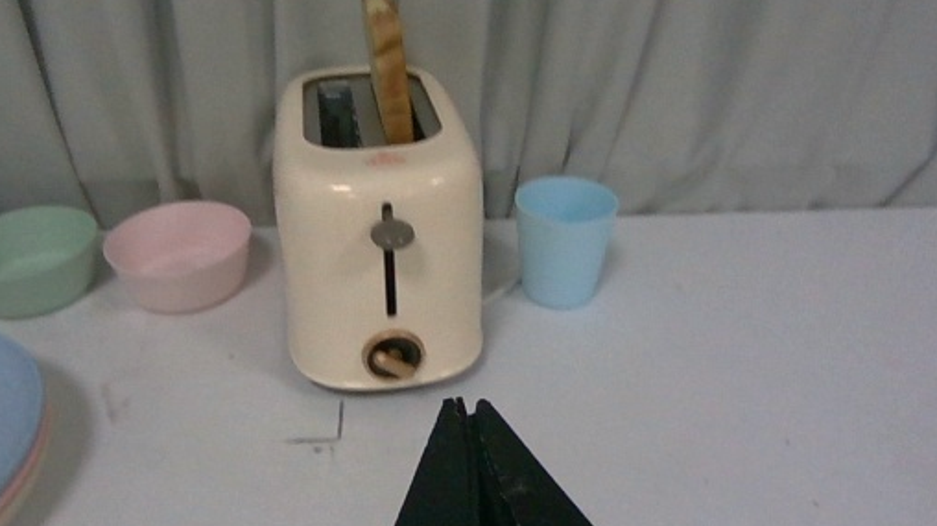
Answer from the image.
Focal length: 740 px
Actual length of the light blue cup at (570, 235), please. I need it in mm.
104 millimeters, roughly.
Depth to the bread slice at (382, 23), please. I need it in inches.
The depth is 18.1 inches.
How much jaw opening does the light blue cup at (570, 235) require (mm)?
Close to 64 millimeters.
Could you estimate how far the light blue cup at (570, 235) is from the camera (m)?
I'd say 0.530 meters.
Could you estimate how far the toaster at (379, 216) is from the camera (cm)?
Roughly 42.1 centimeters from the viewpoint.
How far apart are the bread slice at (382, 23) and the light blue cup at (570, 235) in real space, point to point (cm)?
20.2 centimeters
